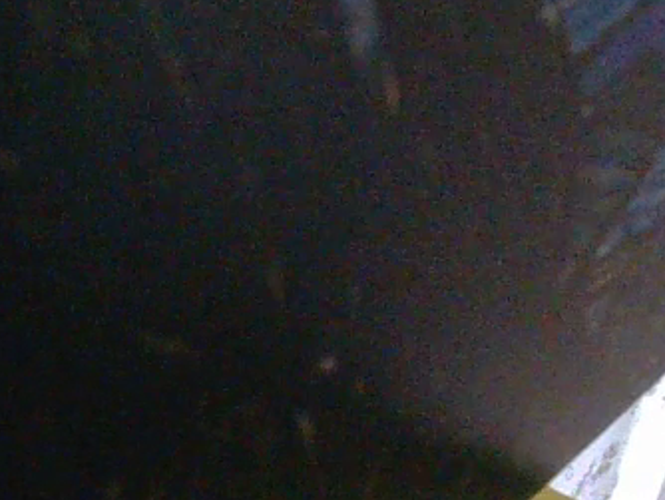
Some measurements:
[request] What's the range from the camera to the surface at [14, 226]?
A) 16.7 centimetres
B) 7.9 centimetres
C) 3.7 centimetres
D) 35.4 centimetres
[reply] C
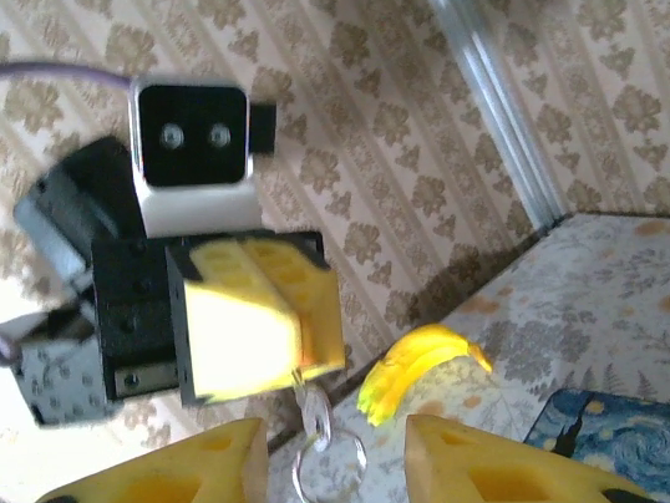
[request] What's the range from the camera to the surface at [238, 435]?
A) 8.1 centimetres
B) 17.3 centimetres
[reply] A
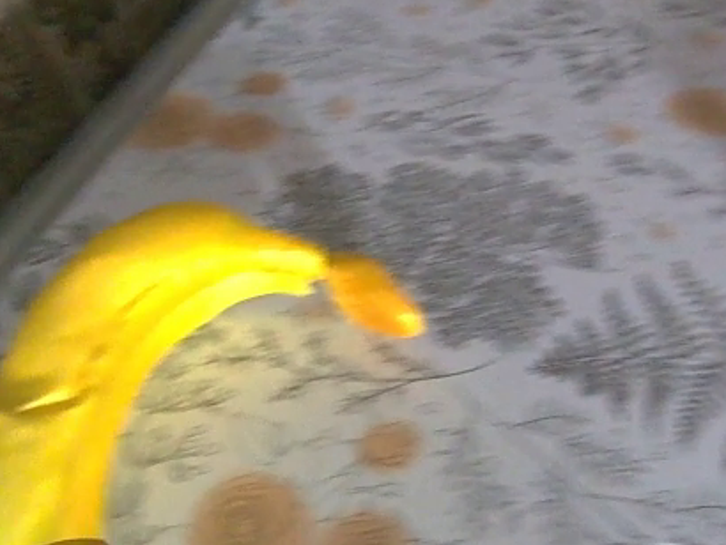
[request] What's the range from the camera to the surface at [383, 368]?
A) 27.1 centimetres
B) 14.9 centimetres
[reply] A
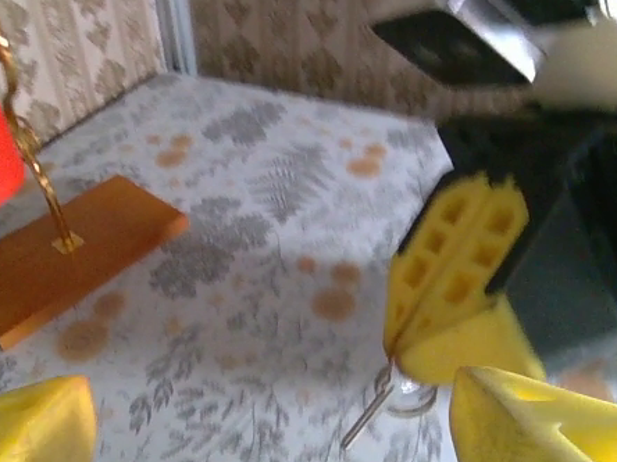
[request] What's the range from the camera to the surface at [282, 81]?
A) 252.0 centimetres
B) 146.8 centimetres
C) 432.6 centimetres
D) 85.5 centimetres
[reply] D
